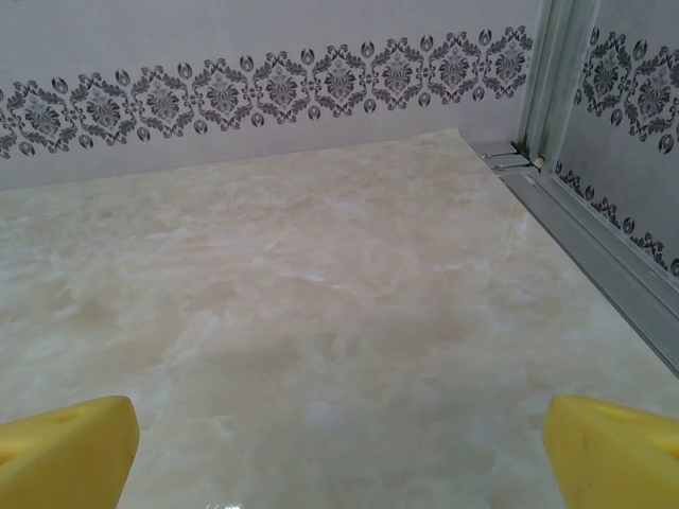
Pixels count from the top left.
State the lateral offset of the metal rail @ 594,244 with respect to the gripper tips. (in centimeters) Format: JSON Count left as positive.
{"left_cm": -19.6}
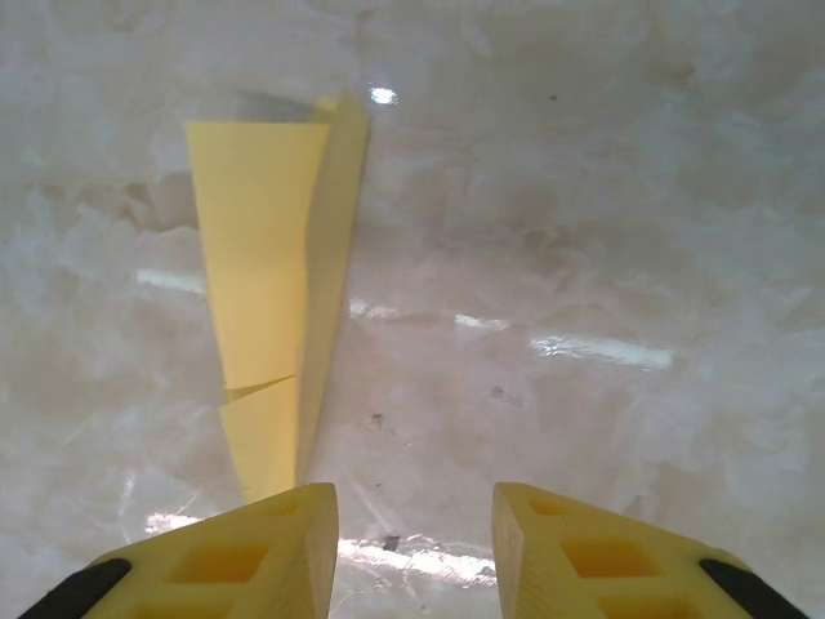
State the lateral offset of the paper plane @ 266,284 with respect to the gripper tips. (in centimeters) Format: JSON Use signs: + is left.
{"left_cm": 6.2}
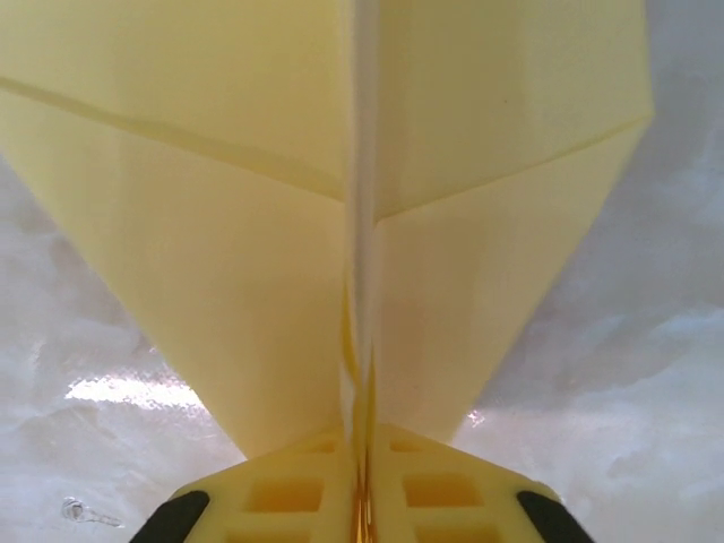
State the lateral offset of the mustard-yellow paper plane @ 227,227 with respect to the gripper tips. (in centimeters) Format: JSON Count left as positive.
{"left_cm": 2.7}
